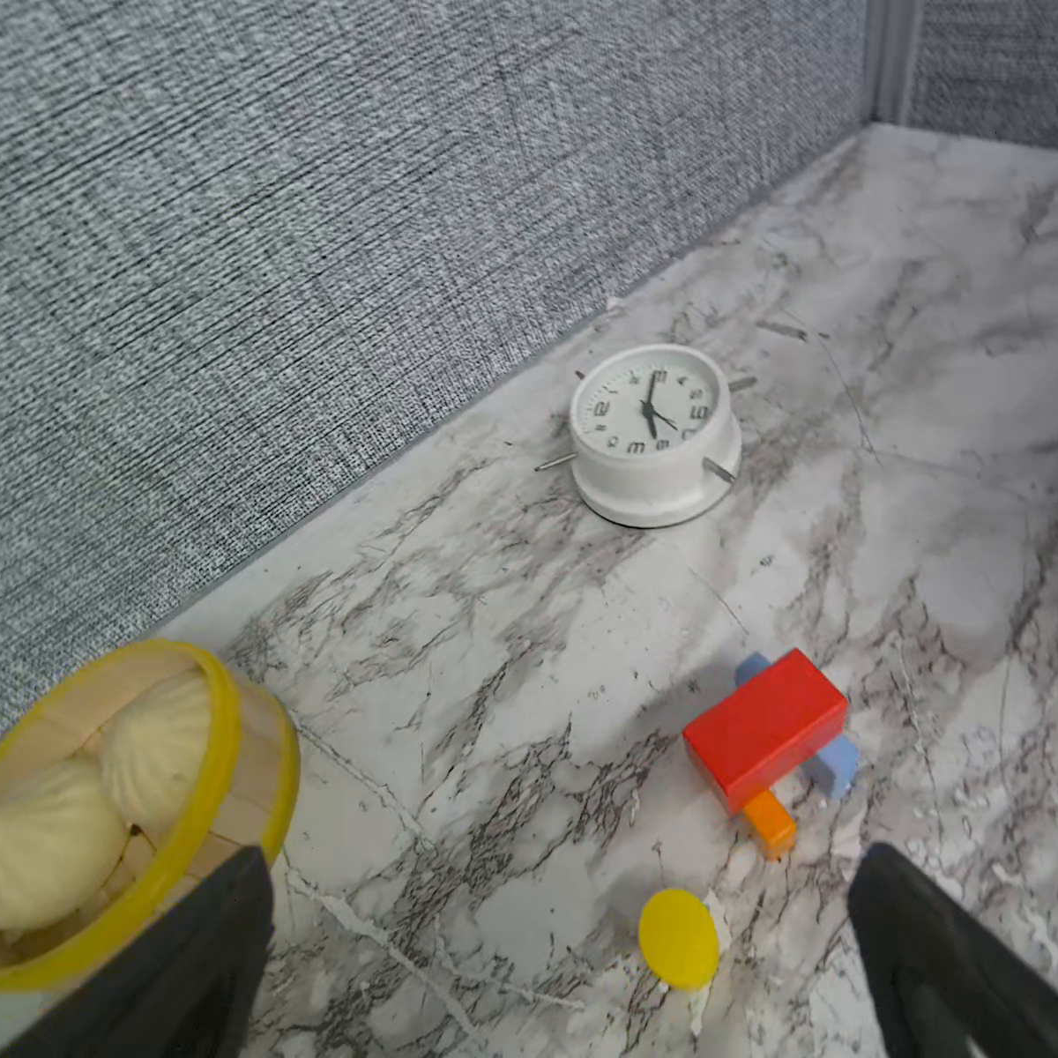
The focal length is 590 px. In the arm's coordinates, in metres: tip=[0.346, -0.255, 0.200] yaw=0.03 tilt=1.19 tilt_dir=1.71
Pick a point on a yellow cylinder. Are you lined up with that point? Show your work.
Yellow cylinder: pixel (678, 937)
Spot straight below the gripper: (680, 1004)
Gap right in the picture ≈ 0.006 m
Gap up in the picture ≈ 0.017 m
Picture right, in the arm's axes = (cos(yaw), sin(yaw)) = (cos(0.03), sin(0.03)) = (1.000, 0.030)
Picture up, in the arm's axes = (-sin(yaw), cos(yaw)) = (-0.030, 1.000)
Move = gap right × picture right + gap up × picture up = 0.006 × (1.000, 0.030) + 0.017 × (-0.030, 1.000) = (0.005, 0.017) m
Goal = tip + move = (0.346, -0.255) + (0.005, 0.017) = (0.351, -0.238) m
Length of the move = √(0.005² + 0.017²) = 0.018 m
Lined up (within 0.02 m)? 0.018 < 0.02, so yes
